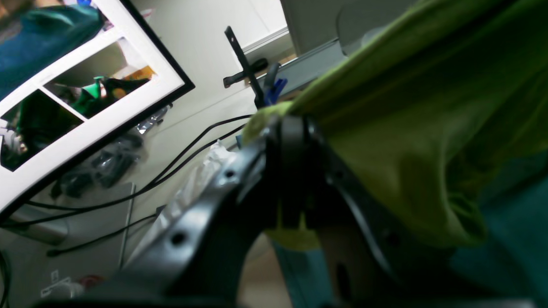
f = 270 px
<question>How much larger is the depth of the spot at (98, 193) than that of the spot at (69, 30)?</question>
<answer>~27.9cm</answer>
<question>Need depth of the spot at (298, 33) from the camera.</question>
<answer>~58.7cm</answer>
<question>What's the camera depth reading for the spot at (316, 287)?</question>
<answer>~38.7cm</answer>
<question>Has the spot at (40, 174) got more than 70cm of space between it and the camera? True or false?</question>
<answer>false</answer>
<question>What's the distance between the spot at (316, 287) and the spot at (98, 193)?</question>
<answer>~52.4cm</answer>
